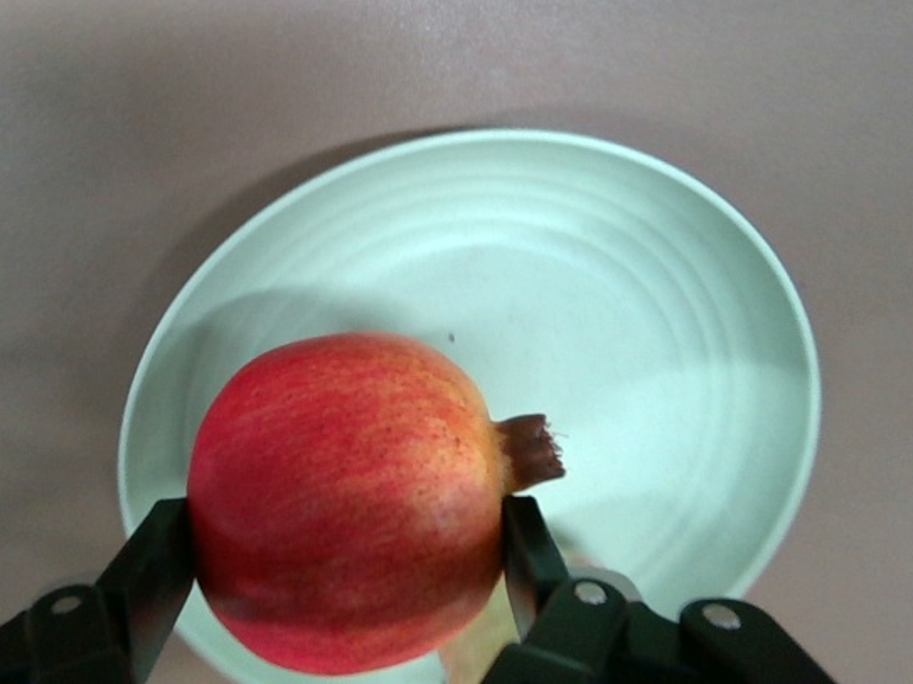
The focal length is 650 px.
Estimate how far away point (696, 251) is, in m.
0.20
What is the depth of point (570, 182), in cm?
19.2
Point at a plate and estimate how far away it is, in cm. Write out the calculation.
Position in the image: (608, 300)
Opposite edges: (170, 305), (819, 406)
Size in the image = sqrt((819 - 170)^2 + (406 - 305)^2) = 657 px
Real size: about 20.7 cm
Depth = focal length * real size / size in the image = 650 * 20.7 / 657 = 20.5 cm
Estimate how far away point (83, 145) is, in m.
0.19
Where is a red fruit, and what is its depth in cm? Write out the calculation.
Position in the image: (354, 469)
Opposite edges: (205, 418), (490, 588)
Size in the image = sqrt((490 - 205)^2 + (588 - 418)^2) = 332 px
Real size: about 7.1 cm
Depth = focal length * real size / size in the image = 650 * 7.1 / 332 = 13.9 cm
